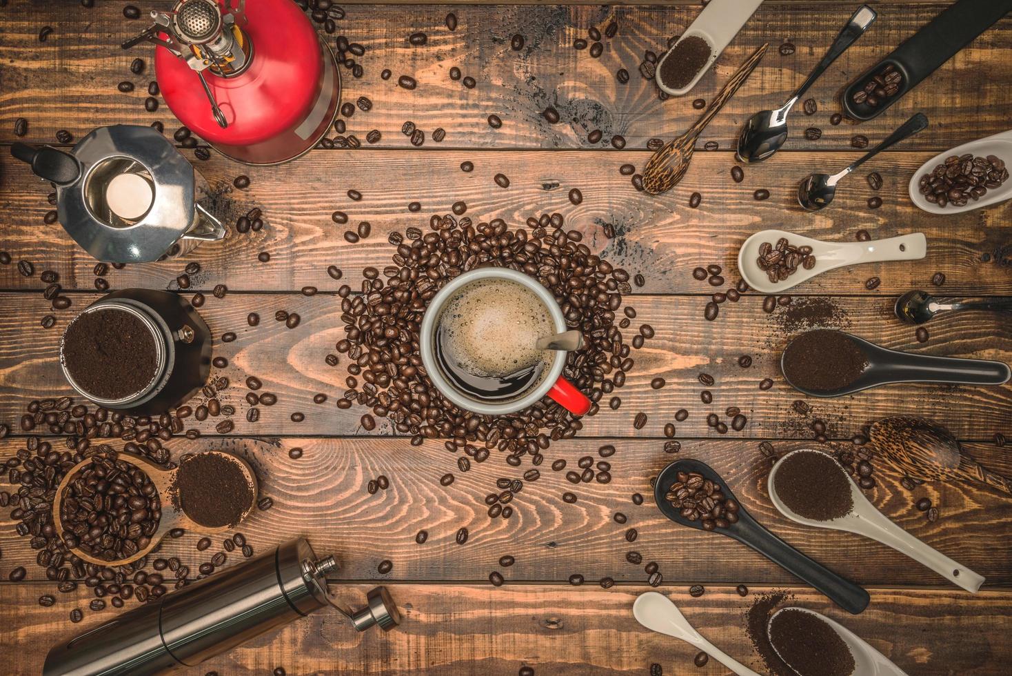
- Compute the depth of the white ceramic spoon with ground coffee seen at (849,511) in camera coordinates. Give it in cm.
- 40.7 centimeters, roughly.
- What's the depth of the silver moka pot seen at (127,193) in this frame (cm)?
- That's 37.6 centimeters.
- Guess how far the black ceramic spoon seen at (761,539) is from the lens. Give it in cm.
- Its depth is about 41.2 centimeters.
- Q: distance between the silver moka pot seen at (127,193) and the black ceramic spoon seen at (761,539) (cm)?
- approx 40.7 centimeters
- depth of the white ceramic spoon seen at (879,531)
Give it in cm.
- Around 40.7 centimeters.
- Calculate the distance from the white ceramic spoon seen at (879,531) to the white ceramic spoon with ground coffee seen at (849,511). Give it in cm.
- Roughly 2.1 centimeters in a straight line.
- Say the depth of the point at (398,563). Give it in cm.
- I'd estimate 42.1 centimeters.
